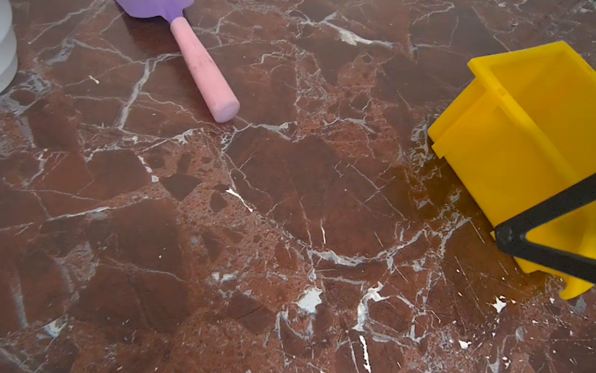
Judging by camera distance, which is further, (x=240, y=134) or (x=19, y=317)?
(x=240, y=134)

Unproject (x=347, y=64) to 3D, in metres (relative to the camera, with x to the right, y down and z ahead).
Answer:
(0.050, -0.123, 0.399)

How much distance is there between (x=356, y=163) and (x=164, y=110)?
18.0 centimetres

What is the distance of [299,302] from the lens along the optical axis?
0.819ft

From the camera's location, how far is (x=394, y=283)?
0.282m

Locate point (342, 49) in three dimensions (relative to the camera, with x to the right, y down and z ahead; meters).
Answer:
(0.046, -0.142, 0.410)

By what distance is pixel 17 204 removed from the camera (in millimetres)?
218

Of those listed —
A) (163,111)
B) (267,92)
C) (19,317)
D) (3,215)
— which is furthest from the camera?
(267,92)

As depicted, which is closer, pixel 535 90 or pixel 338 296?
pixel 338 296

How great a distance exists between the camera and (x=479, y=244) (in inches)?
12.88

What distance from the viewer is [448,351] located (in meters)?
0.267

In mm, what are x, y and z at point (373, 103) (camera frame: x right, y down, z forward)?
(73, -79, 379)

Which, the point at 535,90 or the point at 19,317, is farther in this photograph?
the point at 535,90

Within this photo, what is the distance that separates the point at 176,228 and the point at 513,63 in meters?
0.308

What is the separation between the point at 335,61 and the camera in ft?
1.302

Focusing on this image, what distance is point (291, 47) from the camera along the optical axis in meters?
0.389

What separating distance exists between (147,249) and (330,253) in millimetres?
140

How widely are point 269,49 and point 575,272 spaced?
0.995 ft

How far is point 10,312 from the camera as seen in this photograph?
18.5cm

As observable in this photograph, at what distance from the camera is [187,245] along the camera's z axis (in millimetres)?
243

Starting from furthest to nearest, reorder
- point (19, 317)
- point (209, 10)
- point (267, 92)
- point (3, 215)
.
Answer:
point (209, 10) → point (267, 92) → point (3, 215) → point (19, 317)

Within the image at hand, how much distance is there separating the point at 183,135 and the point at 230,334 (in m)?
0.161
